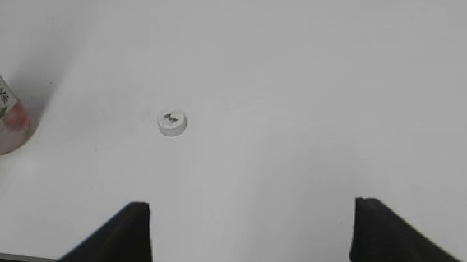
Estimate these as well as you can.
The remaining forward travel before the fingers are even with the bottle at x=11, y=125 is 27 centimetres.
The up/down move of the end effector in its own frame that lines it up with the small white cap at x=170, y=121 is 8 centimetres down.
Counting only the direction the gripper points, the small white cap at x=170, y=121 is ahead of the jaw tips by 29 centimetres.
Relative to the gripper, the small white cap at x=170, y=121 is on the left.
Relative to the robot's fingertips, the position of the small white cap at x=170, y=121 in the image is higher.
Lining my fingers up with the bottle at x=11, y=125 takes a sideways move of 23 centimetres to the left.
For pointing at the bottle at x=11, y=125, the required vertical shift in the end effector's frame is down.
